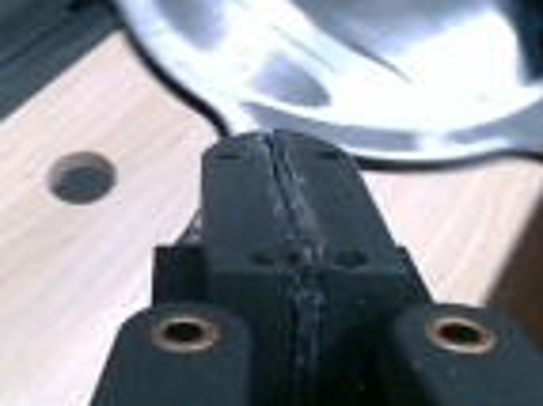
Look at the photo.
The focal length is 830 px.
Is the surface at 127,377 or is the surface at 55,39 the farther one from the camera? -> The surface at 55,39.
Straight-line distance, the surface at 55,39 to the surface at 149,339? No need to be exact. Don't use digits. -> One hundred seventy centimetres.
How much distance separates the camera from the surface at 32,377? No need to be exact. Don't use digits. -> Fifty centimetres.
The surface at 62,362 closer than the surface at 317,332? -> No.
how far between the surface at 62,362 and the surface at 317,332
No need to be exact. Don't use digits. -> Forty-six centimetres.
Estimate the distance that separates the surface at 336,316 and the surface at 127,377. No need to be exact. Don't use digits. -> Two centimetres.
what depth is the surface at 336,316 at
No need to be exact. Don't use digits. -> Eight centimetres.
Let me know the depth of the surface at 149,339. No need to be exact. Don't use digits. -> Seven centimetres.
